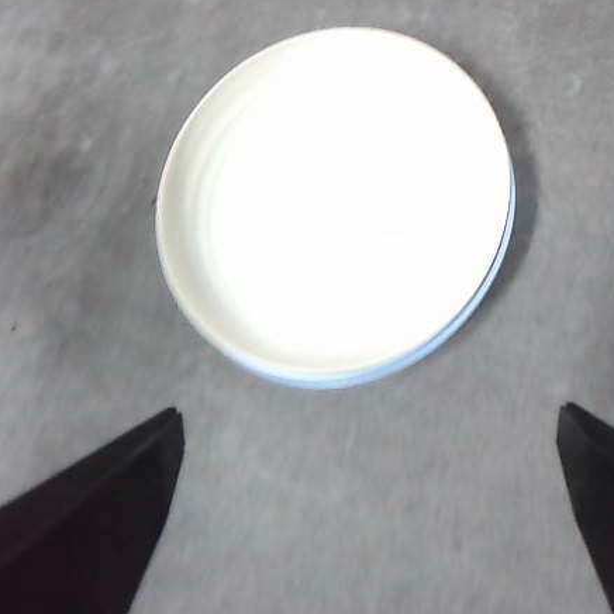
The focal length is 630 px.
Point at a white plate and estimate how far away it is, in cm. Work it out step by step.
Location: (338, 197)
Edge pixels: (171, 289), (499, 126)
Apparent span = √((499 - 171)² + (289 - 126)²) = 366 px
True span ≈ 20.8 cm
Distance from the camera = focal length × true span / apparent span = 630 × 20.8 / 366 = 35.8 cm
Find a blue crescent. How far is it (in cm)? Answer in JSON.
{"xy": [449, 328], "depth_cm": 32.5}
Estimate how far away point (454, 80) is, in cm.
36.4
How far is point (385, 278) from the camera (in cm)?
35.9
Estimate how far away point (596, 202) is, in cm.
34.6
